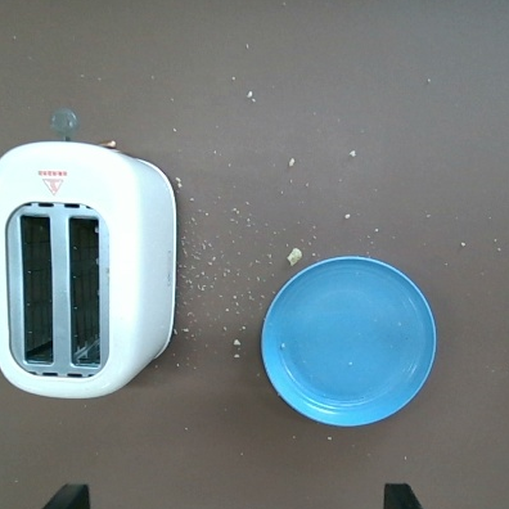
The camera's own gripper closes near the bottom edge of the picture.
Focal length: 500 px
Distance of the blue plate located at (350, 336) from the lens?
The blue plate located at (350, 336) sits 58.0 centimetres from the camera.
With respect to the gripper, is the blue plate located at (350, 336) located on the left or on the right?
With respect to the fingers, the blue plate located at (350, 336) is located on the right.
